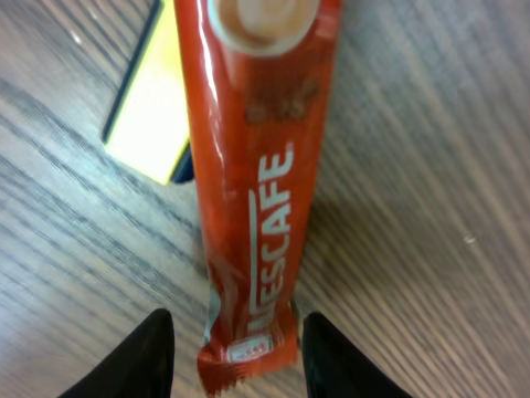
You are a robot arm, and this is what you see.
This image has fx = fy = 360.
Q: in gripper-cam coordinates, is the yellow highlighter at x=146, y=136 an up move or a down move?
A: Up.
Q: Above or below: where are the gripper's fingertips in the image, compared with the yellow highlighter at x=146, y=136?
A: Below.
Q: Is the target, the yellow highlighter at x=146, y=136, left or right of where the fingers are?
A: Left.
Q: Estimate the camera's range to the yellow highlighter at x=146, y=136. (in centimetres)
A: About 7.5 cm.
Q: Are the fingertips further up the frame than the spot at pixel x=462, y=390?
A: Yes.
